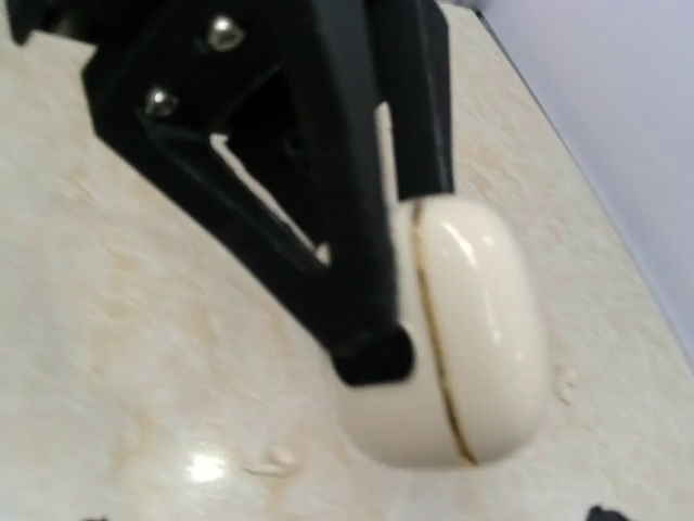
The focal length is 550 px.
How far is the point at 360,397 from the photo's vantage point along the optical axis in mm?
105

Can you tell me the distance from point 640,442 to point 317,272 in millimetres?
509

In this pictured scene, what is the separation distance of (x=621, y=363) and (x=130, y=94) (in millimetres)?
551

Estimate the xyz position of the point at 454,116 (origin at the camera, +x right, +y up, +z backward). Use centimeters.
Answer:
(13.1, 16.7, -62.3)

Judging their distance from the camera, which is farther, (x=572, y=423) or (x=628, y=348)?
(x=628, y=348)

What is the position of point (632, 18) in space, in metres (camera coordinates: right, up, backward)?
(0.368, 0.306, -0.619)

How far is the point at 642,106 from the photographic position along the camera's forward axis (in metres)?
0.63

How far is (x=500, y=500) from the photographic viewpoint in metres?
0.39

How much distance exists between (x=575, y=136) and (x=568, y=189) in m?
0.12

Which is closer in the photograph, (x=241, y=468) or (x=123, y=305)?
(x=241, y=468)

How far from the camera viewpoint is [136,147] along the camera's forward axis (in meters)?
0.11

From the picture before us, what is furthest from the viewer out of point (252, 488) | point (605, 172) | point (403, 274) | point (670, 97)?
point (605, 172)

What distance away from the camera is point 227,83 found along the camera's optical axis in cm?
10.4

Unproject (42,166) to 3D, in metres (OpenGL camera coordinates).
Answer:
(-0.224, 0.071, -0.381)

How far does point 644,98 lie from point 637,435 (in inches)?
16.08

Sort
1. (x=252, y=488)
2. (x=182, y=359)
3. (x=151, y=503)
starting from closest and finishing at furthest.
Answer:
(x=151, y=503) < (x=252, y=488) < (x=182, y=359)

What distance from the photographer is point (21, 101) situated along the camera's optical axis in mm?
401

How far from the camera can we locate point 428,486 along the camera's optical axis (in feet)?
1.23

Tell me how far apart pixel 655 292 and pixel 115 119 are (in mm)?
684

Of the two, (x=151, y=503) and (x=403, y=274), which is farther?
(x=151, y=503)

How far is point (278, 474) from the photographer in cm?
33.9

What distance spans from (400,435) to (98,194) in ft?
1.16

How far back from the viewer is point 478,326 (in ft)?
0.30
